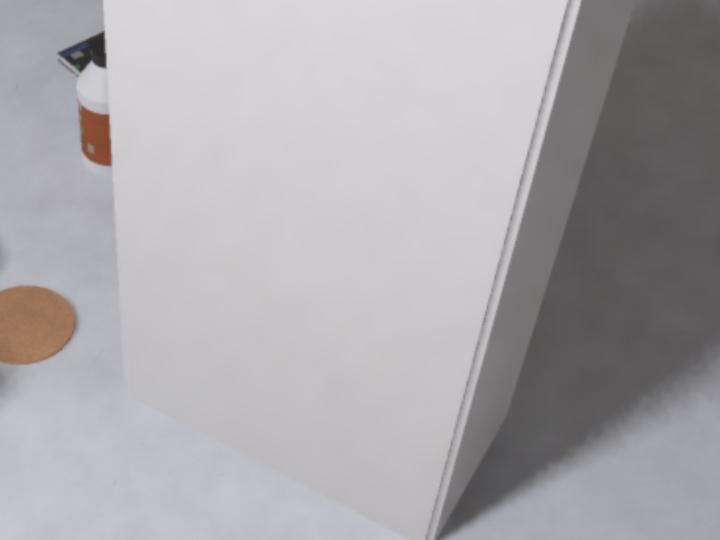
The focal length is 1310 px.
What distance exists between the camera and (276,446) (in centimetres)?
110.1

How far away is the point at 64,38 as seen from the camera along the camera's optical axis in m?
1.498

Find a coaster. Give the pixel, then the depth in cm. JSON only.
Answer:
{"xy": [24, 324], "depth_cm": 120.3}

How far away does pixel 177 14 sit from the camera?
0.831 meters

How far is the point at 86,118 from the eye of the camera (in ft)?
4.273

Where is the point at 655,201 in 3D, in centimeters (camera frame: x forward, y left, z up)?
(141.1, -31.7, 7.4)

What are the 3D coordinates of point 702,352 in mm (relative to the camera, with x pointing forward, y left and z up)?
(1270, -331, -80)

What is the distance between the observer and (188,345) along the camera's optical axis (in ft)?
3.498

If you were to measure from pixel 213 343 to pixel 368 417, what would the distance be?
0.462 feet

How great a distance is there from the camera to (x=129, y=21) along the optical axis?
85.6 centimetres

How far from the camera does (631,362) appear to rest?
1253 millimetres

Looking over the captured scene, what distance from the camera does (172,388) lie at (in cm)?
112.1
